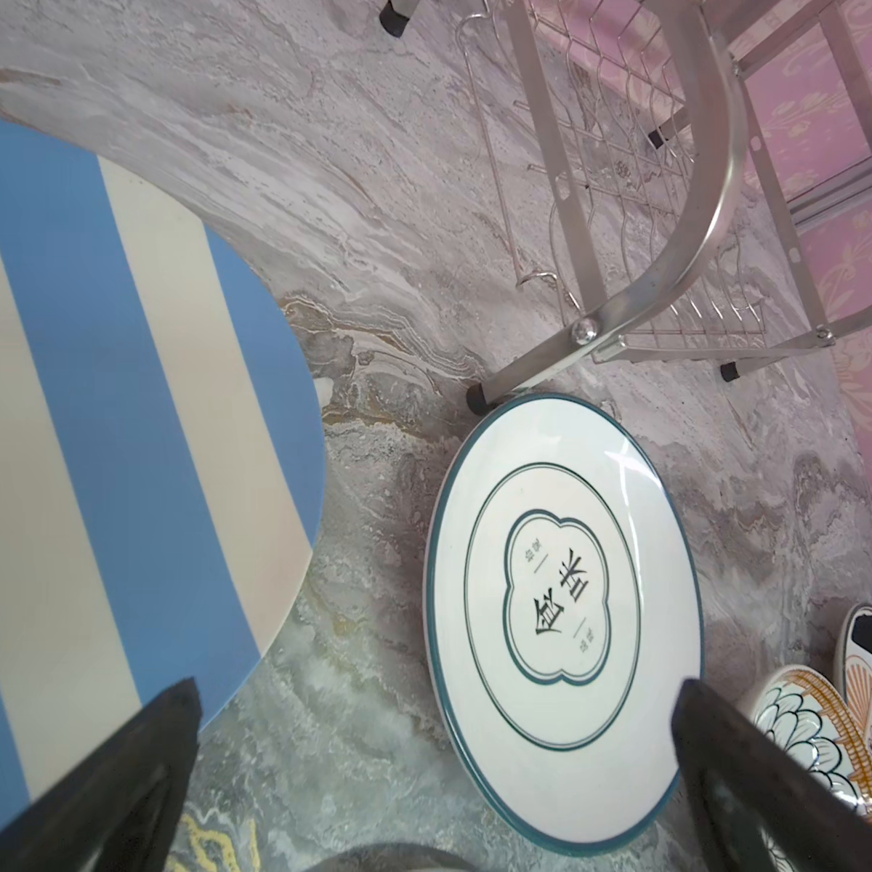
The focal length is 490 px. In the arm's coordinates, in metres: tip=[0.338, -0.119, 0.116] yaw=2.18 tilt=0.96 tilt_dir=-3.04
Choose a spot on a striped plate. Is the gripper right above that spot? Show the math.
Striped plate: at (36, 440)
Going straight down, the gripper lands at: (263, 664)
Gap right in the picture ≈ -0.078 m
Gap up in the picture ≈ 0.065 m
Picture right, in the arm's axes = (cos(yaw), sin(yaw)) = (cos(2.18), sin(2.18)) = (-0.572, 0.820)
Picture up, in the arm's axes = (-sin(yaw), cos(yaw)) = (-0.820, -0.572)
Move = gap right * picture right + gap up * picture up = -0.078 * (-0.572, 0.820) + 0.065 * (-0.820, -0.572) = (-0.009, -0.101) m
Target = tip + move = (0.338, -0.119) + (-0.009, -0.101) = (0.329, -0.220) m
Distance to move = sqrt((-0.009)^2 + (-0.101)^2) = 0.101 m
Lined up (within 0.02 m)? 0.101 >= 0.02, so no
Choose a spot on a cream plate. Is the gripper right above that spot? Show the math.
Cream plate: at (564, 610)
Going straight down, the gripper lands at: (263, 664)
Gap right in the picture ≈ 0.156 m
Gap up in the picture ≈ 0.016 m
Picture right, in the arm's axes = (cos(yaw), sin(yaw)) = (cos(2.18), sin(2.18)) = (-0.572, 0.820)
Picture up, in the arm's axes = (-sin(yaw), cos(yaw)) = (-0.820, -0.572)
Move = gap right * picture right + gap up * picture up = 0.156 * (-0.572, 0.820) + 0.016 * (-0.820, -0.572) = (-0.102, 0.119) m
Target = tip + move = (0.338, -0.119) + (-0.102, 0.119) = (0.236, 0.000) m
Distance to move = sqrt((-0.102)^2 + 0.119^2) = 0.157 m
Lined up (within 0.02 m)? 0.157 >= 0.02, so no
